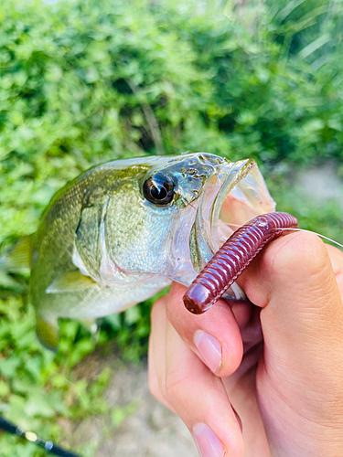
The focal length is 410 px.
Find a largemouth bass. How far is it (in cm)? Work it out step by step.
Location: (136, 233)
Endpoints: (30, 288), (257, 169)
Apparent size = √((257 - 30)² + (288 - 169)²) = 256 px
Physical size ≈ 12.1 cm
Distance = focal length × physical size / apparent size = 410 × 12.1 / 256 = 19.4 cm
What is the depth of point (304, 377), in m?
0.162
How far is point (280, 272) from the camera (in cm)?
14.9
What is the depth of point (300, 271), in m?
0.145
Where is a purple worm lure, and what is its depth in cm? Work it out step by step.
Location: (235, 259)
Endpoints: (186, 306), (287, 213)
Apparent size = √((287 - 186)² + (306 - 213)²) = 137 px
Physical size ≈ 4.6 cm
Distance = focal length × physical size / apparent size = 410 × 4.6 / 137 = 13.8 cm
